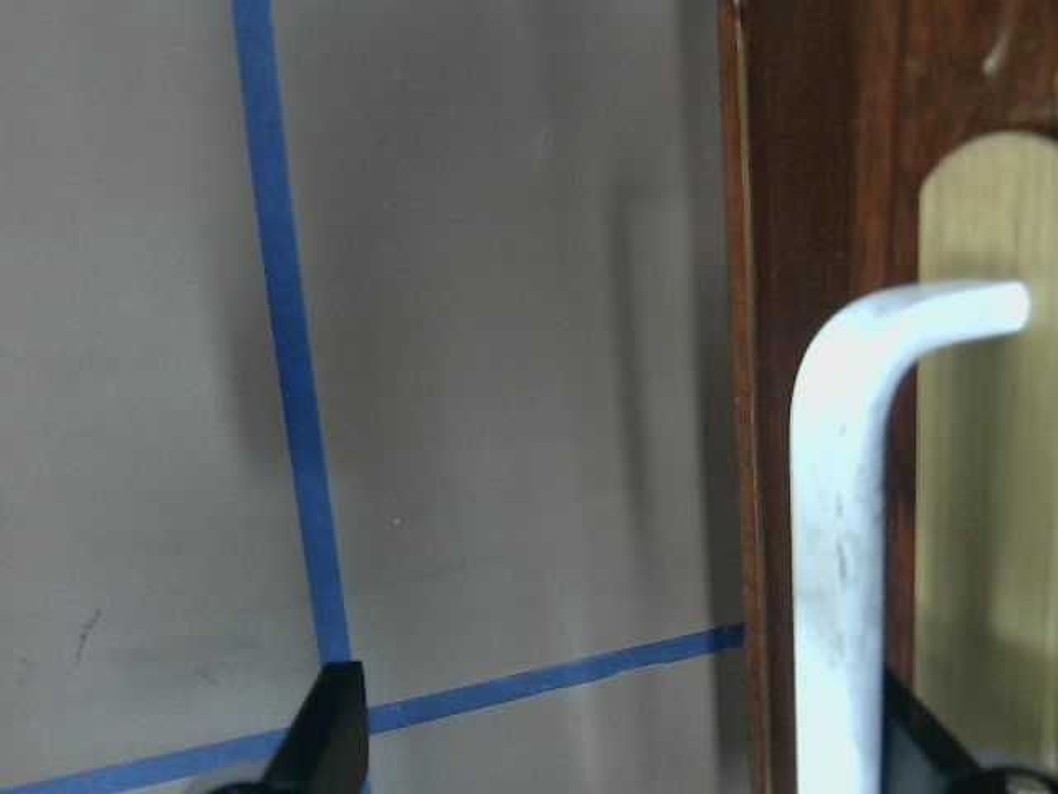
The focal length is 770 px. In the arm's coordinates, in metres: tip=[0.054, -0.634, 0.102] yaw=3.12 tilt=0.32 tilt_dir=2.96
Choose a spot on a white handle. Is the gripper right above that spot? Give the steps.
White handle: at (862, 354)
Spot straight below the gripper: (475, 522)
Offset right in the image ≈ 0.034 m
Offset up in the image ≈ 0.068 m
Image right, in the arm's axes = (cos(yaw), sin(yaw)) = (cos(3.12), sin(3.12)) = (-1.000, 0.022)
Image up, in the arm's axes = (-sin(yaw), cos(yaw)) = (-0.022, -1.000)
Move = offset right · image right + offset up · image up = 0.034 · (-1.000, 0.022) + 0.068 · (-0.022, -1.000) = (-0.035, -0.067) m
New position = tip + move = (0.054, -0.634) + (-0.035, -0.067) = (0.019, -0.701) m
Distance to move = √((-0.035)² + (-0.067)²) = 0.076 m
Lined up (within 0.02 m)? 0.076 ≥ 0.02, so no
